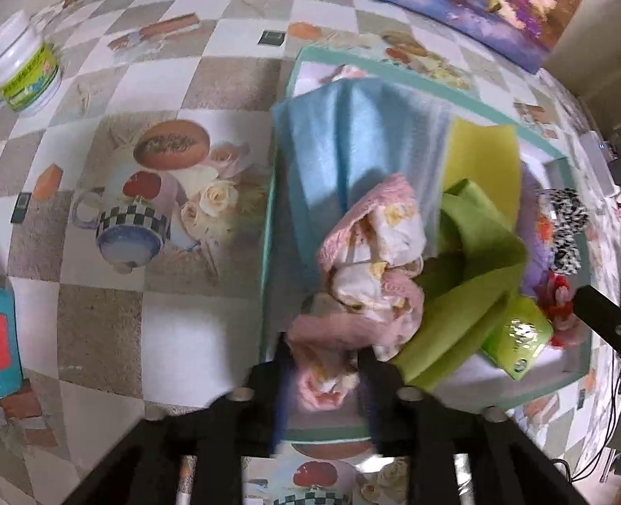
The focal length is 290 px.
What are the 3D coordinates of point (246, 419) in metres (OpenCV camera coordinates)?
(-0.018, 0.046, 0.069)

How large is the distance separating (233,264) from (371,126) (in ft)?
0.327

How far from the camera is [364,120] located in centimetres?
9.7

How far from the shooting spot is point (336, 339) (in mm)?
103

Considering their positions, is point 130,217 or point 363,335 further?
point 130,217

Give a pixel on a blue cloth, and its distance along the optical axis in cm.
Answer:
(356,143), 10.0 cm

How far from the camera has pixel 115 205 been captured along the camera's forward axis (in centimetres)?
14.4

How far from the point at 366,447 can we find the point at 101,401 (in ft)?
0.537

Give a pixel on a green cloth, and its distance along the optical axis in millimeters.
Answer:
[472, 287], 114 millimeters

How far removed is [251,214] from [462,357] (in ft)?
0.455

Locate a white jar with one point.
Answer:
[21,71]

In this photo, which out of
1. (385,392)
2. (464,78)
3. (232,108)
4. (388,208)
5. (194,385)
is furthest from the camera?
(464,78)

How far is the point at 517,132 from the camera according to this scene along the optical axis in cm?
20.5

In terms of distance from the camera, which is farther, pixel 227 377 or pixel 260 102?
pixel 260 102

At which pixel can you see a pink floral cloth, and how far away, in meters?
(370, 269), 0.102 meters

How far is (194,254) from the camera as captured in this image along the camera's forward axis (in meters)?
0.149

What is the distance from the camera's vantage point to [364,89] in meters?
0.093

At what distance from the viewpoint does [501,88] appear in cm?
24.6

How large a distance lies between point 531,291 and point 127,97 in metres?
0.319

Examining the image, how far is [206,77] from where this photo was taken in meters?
0.175

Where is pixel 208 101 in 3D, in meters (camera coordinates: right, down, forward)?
(-0.072, -0.106, 0.171)
